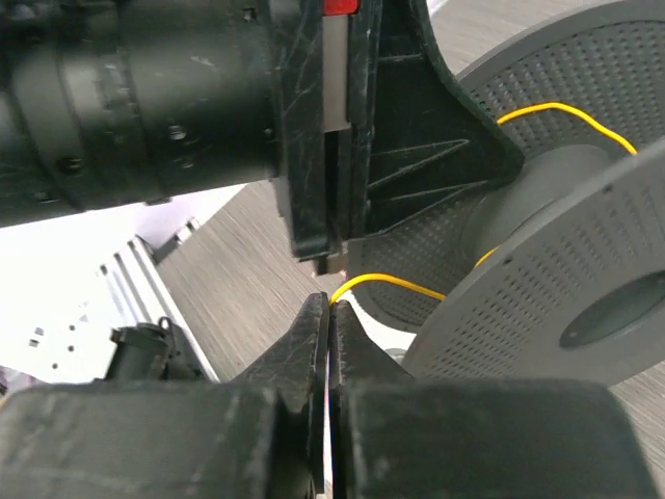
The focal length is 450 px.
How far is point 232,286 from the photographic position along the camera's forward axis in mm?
611

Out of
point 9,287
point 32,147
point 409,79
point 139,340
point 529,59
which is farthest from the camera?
point 9,287

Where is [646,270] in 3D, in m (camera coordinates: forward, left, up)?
(0.150, -0.107, -0.007)

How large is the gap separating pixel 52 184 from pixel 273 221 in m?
0.530

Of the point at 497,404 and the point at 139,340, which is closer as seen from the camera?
the point at 497,404

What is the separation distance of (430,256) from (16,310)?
0.352m

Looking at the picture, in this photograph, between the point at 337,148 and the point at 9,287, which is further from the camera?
the point at 9,287

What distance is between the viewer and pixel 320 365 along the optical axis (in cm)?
8.9

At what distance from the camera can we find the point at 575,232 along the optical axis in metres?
0.119

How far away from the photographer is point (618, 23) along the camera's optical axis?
0.506 feet

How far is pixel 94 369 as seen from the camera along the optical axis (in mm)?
407

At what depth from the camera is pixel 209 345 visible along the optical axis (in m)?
0.577

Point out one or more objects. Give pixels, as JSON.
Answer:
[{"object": "yellow cable", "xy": [392, 280]}]

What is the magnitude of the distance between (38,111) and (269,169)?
0.056m

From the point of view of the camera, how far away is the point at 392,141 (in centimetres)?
14.5

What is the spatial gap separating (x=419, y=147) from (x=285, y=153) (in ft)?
0.190

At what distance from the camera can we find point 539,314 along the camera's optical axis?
14.9 cm

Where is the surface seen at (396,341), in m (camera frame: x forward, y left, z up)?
(0.411, -0.059, -0.084)
